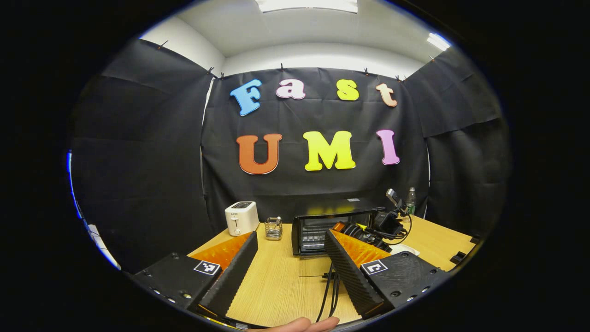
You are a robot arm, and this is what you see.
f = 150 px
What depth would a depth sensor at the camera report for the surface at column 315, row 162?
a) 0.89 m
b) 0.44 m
a)
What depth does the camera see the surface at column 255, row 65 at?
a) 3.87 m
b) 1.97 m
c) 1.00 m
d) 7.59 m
c)
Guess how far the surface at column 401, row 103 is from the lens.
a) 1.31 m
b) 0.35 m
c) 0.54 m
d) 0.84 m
d)
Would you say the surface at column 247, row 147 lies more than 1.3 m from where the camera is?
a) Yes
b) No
b)
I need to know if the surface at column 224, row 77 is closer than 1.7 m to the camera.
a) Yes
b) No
a)
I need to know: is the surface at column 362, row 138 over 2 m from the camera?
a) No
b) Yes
a)
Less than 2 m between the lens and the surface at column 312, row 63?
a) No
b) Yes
b)
